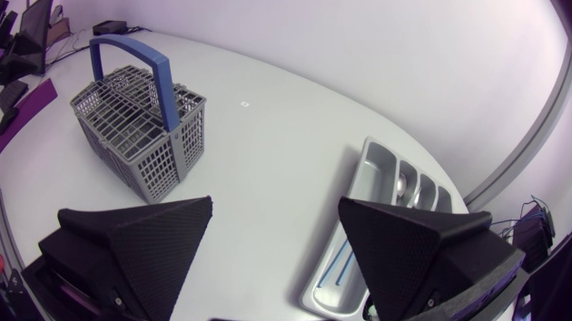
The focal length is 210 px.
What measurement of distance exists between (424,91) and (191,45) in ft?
2.800

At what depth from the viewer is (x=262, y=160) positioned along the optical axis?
0.384 metres

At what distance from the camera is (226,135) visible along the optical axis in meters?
0.399

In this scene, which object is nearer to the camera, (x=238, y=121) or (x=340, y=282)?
(x=340, y=282)

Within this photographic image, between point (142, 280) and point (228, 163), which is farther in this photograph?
point (228, 163)

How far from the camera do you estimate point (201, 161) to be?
13.52 inches

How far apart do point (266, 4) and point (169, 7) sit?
46.1 cm

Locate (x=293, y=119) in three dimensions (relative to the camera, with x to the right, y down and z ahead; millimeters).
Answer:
(19, -99, 490)

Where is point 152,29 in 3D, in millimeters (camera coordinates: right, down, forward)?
(-631, -619, 682)

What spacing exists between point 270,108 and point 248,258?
13.88 inches

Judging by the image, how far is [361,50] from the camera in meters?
0.540

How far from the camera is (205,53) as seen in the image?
61.3 cm

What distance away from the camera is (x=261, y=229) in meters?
0.298

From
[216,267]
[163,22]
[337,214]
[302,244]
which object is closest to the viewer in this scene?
[216,267]

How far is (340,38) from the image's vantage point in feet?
1.763

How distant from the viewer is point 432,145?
0.657 meters

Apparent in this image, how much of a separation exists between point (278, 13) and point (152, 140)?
56.8cm

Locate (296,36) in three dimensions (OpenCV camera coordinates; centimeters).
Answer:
(3.7, -39.6, 57.8)

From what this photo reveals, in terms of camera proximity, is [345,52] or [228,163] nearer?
[228,163]

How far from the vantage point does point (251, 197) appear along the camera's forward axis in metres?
0.330

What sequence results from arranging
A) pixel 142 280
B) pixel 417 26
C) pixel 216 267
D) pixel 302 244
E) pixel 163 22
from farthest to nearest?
pixel 163 22
pixel 417 26
pixel 302 244
pixel 216 267
pixel 142 280

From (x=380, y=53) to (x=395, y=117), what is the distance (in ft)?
0.778

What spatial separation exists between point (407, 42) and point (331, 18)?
0.241 metres
